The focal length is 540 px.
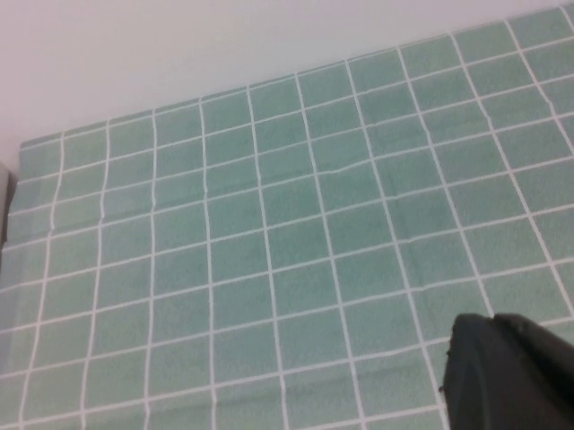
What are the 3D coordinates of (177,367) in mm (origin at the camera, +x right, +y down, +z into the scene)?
(-75, 106, 394)

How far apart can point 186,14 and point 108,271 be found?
22.1cm

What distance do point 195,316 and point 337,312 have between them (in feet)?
0.36

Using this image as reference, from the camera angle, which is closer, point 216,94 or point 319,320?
point 319,320

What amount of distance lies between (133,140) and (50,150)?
84mm

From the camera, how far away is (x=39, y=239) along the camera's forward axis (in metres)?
0.50

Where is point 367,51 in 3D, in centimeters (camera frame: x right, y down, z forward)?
(7.7, -15.3, 48.8)

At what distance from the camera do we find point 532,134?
17.41 inches

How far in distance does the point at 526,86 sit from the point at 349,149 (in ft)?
0.52

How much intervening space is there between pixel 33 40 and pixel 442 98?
348 mm

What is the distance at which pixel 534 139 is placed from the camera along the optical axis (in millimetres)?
439

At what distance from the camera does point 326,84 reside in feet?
1.65

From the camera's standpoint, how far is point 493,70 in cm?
48.2

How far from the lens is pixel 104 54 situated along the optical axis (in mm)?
462

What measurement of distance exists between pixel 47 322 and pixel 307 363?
21.9 cm

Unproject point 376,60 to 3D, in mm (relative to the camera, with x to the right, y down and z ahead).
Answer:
(85, -146, 492)

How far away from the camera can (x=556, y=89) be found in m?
0.46

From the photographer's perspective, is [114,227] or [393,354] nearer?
[393,354]

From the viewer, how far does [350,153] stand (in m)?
0.48

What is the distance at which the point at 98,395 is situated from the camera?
0.40 metres
